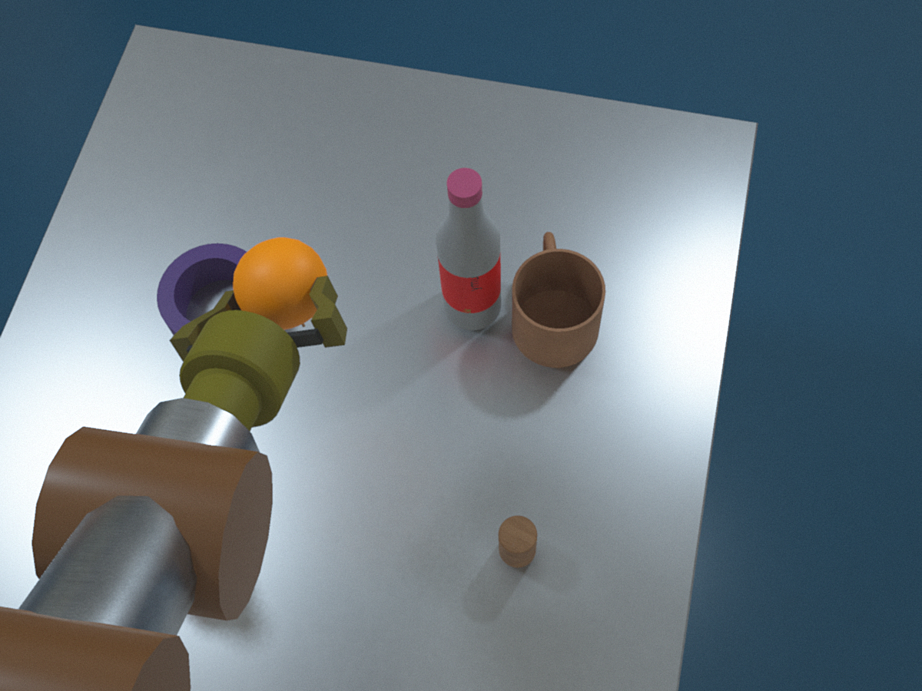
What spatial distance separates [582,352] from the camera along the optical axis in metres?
1.11

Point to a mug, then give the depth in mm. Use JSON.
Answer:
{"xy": [557, 304], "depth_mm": 1150}

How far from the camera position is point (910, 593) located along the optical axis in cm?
178.1

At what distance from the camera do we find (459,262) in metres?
1.02

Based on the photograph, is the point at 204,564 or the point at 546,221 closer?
the point at 204,564

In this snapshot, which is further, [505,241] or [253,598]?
[505,241]

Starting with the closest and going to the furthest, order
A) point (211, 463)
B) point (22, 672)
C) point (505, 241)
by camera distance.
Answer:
point (22, 672), point (211, 463), point (505, 241)

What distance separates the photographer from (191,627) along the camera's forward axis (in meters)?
1.03

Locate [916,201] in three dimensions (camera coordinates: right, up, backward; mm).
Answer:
(850, 269, -2080)

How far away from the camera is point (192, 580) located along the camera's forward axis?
0.64 metres

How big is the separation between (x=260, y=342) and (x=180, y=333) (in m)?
0.10

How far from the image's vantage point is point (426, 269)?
3.862 feet

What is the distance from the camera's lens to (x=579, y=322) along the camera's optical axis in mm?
1140

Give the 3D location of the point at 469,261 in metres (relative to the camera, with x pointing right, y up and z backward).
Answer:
(0.007, 0.077, -1.016)

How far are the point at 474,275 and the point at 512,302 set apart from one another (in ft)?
0.19

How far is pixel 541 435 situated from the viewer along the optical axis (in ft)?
3.59

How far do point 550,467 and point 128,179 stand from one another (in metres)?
0.57

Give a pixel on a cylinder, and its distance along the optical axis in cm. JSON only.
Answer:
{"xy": [517, 541], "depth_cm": 99.6}

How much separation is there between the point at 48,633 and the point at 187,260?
661 millimetres
